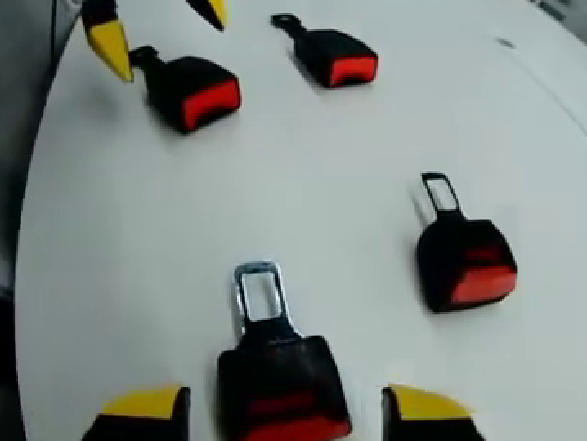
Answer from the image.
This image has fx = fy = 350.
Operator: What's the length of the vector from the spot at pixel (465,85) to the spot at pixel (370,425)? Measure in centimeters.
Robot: Approximately 32.4 cm.
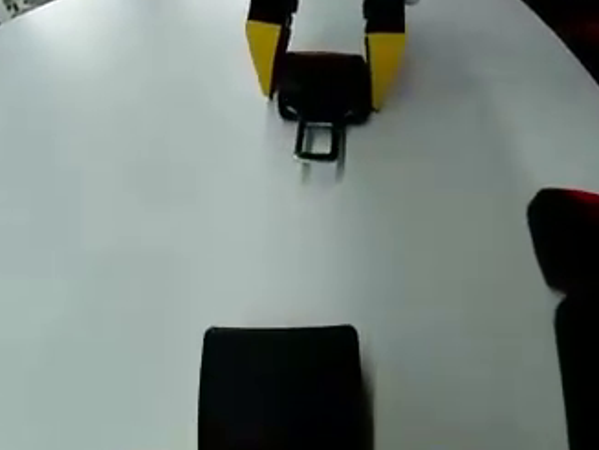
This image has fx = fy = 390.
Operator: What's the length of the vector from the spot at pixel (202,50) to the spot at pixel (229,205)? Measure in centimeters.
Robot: Approximately 16.9 cm.
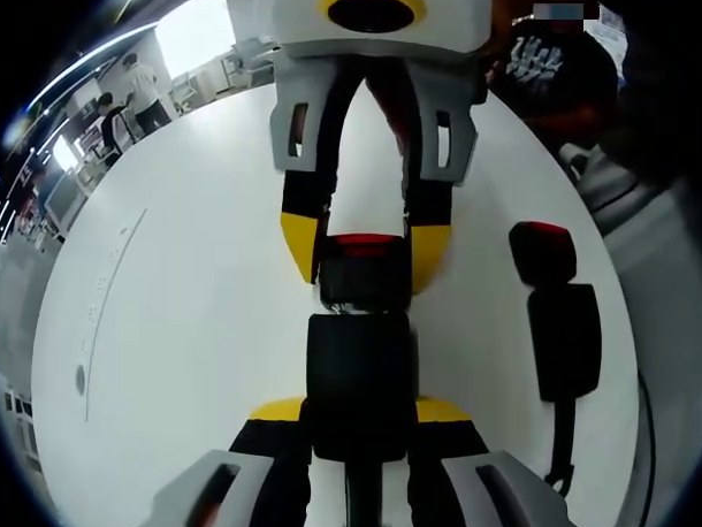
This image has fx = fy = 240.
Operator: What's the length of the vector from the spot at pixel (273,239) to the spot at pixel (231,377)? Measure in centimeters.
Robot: Approximately 10.5 cm.
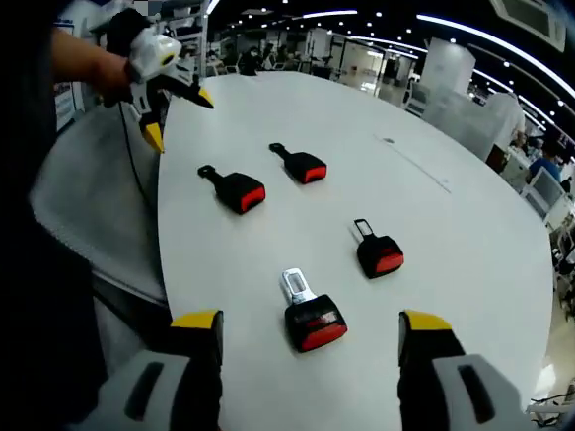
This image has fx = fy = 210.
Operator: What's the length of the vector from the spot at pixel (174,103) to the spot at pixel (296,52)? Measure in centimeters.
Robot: Approximately 519.5 cm.
